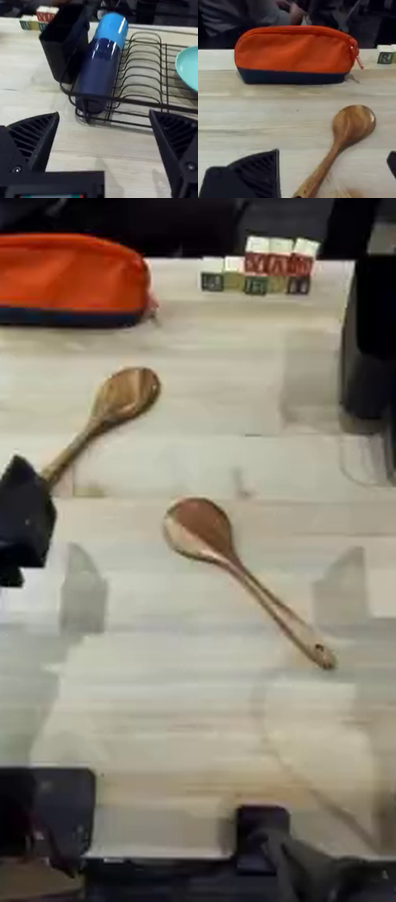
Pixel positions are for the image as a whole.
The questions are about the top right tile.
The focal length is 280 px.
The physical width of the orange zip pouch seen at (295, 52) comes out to 108 mm.
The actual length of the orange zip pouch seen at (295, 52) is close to 239 mm.
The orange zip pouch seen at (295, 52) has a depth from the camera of 524 mm.
